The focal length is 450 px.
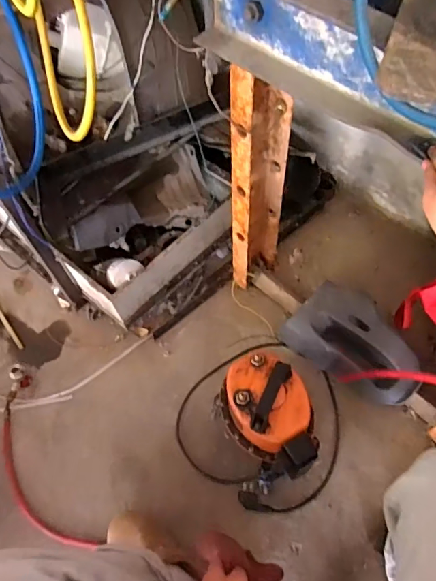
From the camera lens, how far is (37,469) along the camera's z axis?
2.989 ft

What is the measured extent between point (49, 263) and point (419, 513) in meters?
0.806

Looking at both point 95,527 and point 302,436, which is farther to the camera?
point 95,527

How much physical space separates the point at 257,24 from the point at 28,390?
32.31 inches

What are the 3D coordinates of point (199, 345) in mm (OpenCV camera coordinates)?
(-39, 126, 1017)

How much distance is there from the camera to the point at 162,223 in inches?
38.81

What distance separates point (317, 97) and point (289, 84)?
4.4cm

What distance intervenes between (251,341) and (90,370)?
1.191 feet

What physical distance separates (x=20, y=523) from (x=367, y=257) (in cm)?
94.9

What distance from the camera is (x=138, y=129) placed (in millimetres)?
1057

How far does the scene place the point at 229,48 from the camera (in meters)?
0.595

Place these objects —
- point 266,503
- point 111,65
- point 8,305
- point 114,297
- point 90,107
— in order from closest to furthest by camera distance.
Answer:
point 90,107
point 266,503
point 114,297
point 8,305
point 111,65

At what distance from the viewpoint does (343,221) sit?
1.170 meters

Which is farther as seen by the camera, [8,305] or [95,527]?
[8,305]

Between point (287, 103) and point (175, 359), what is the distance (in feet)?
1.860

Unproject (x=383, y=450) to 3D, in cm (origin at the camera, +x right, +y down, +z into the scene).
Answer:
(34.2, 33.0, 88.6)

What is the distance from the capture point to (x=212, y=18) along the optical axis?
0.616 meters

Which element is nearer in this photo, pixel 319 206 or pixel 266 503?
pixel 266 503

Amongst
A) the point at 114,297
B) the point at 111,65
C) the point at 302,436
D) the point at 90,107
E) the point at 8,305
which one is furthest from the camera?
the point at 111,65

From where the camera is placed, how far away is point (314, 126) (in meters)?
1.185

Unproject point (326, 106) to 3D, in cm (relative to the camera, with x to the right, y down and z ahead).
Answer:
(12.7, -21.2, 52.3)

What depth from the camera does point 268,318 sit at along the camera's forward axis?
1042 mm

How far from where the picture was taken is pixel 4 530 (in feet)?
2.788
